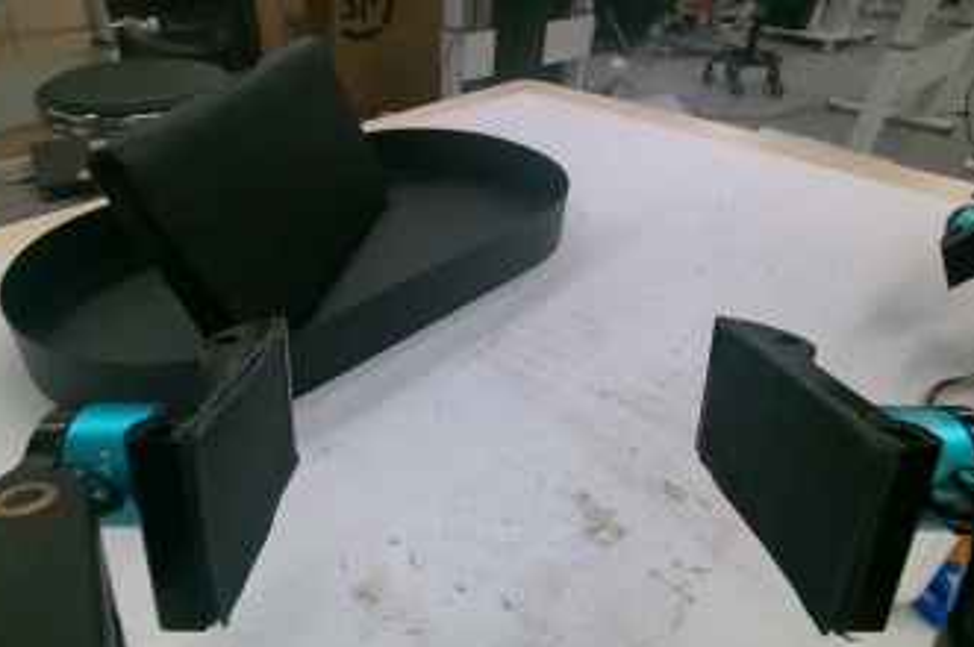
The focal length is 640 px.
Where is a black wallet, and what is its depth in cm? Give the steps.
Pixel: (245, 177)
Edge pixels: (200, 99), (317, 303)
Size in pixels = sqrt((317 - 200)^2 + (303 - 99)^2) = 235 px
True size: about 9.7 cm
Distance = focal length * true size / size in pixels = 640 * 9.7 / 235 = 26.4 cm
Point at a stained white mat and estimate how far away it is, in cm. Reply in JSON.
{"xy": [554, 442], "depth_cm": 23.0}
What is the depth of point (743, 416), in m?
0.097
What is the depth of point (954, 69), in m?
2.486
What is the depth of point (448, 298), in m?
0.289
